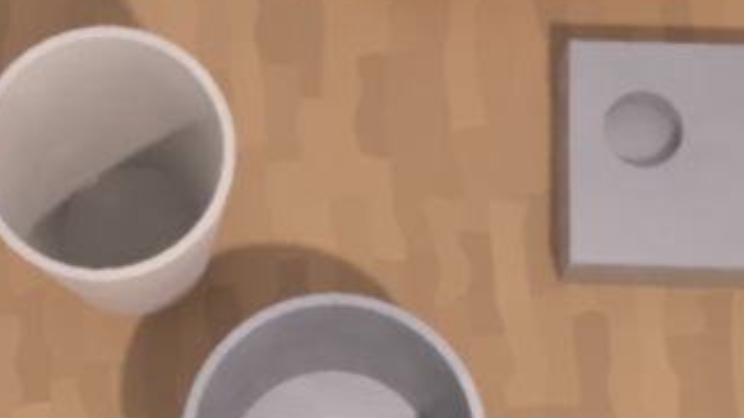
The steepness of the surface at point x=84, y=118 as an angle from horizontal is 84 degrees.
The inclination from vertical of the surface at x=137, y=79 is 6 degrees.
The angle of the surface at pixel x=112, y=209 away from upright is 90 degrees.
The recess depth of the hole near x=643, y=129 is 1.3 cm.
